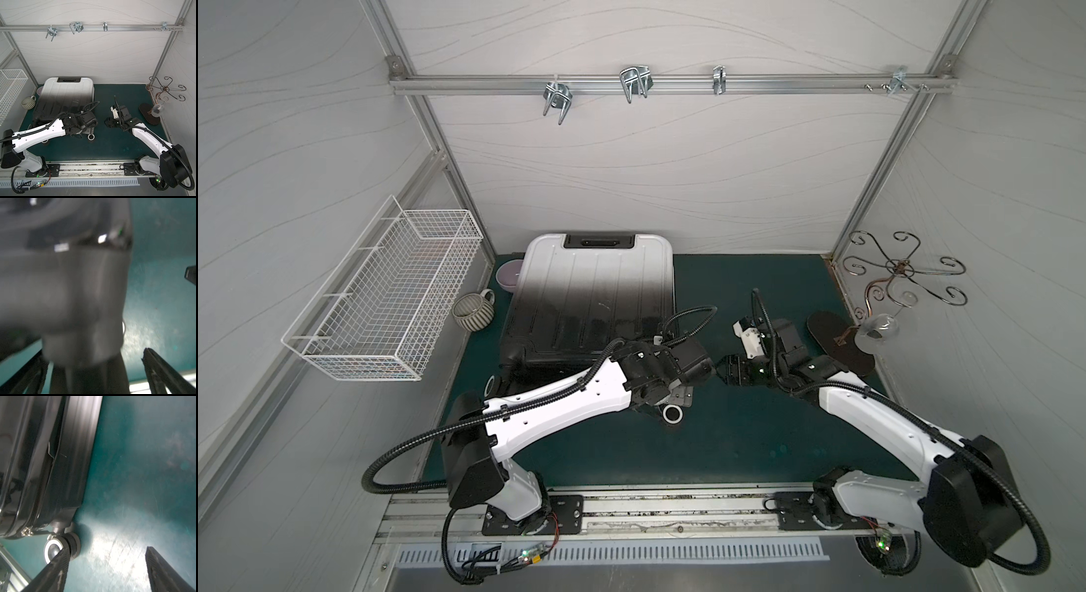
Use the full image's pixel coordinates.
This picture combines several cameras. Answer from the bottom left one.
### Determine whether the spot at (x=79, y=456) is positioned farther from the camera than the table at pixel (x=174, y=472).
Yep.

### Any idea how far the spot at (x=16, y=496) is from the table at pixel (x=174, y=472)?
Just about 0.234 m.

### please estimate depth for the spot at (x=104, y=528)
About 0.224 m.

